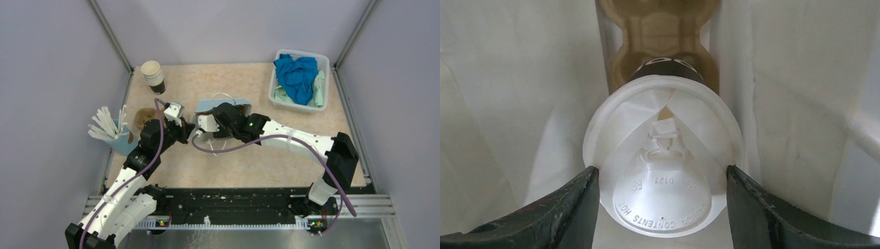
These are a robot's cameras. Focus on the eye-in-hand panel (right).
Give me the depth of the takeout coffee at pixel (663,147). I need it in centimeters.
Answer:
Looks like 14.1cm.
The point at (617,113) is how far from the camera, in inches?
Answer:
It's roughly 5.3in from the lens.
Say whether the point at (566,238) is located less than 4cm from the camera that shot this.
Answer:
No.
